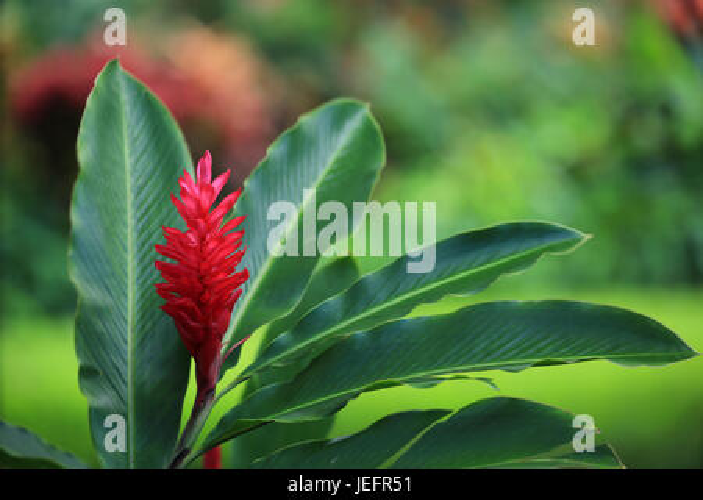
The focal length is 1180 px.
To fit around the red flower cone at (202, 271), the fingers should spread 5.9cm.
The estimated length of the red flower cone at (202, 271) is 16.8cm.
